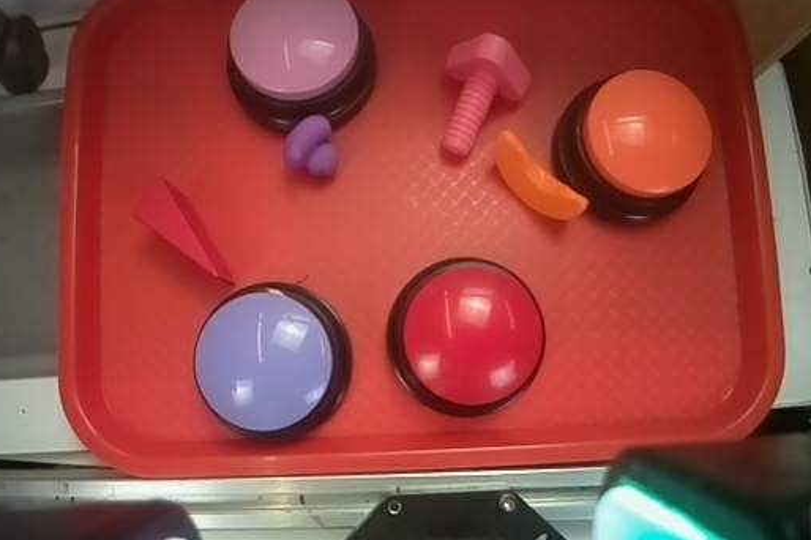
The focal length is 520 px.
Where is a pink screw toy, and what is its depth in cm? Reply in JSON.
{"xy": [478, 87], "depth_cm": 28.5}
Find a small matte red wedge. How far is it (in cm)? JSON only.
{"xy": [182, 225], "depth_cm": 27.1}
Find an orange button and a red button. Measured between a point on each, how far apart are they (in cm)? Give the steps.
Orange button: pixel (644, 139), depth: about 27.7 cm
Red button: pixel (464, 335), depth: about 27.1 cm
Difference in the image plane: about 14.6 cm
Depth difference = 27.7 - 27.1 = 0.6 cm
Distance = sqrt(difference in the image plane^2 + depth difference^2) = sqrt(14.6^2 + 0.6^2) = 14.6 cm
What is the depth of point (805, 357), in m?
0.307
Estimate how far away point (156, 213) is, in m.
0.271
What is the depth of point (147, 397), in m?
0.291
